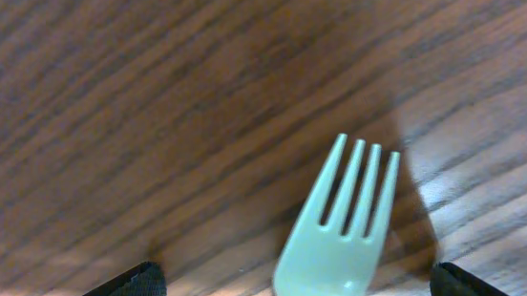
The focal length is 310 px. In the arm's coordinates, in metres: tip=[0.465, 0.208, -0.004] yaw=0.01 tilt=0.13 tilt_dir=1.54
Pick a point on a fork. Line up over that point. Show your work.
Fork: at (326, 264)
Where the gripper would land: (289, 279)
Gap right in the picture ≈ 0.011 m
Gap up in the picture ≈ 0.007 m
Picture right, in the arm's axes = (cos(yaw), sin(yaw)) = (cos(0.01), sin(0.01)) = (1.000, 0.010)
Picture up, in the arm's axes = (-sin(yaw), cos(yaw)) = (-0.010, 1.000)
Move = gap right × picture right + gap up × picture up = 0.011 × (1.000, 0.010) + 0.007 × (-0.010, 1.000) = (0.011, 0.007) m
Target = tip + move = (0.465, 0.208) + (0.011, 0.007) = (0.476, 0.215) m
Length of the move = √(0.011² + 0.007²) = 0.013 m
Lined up already (within 0.02 m)? 0.013 < 0.02, so yes
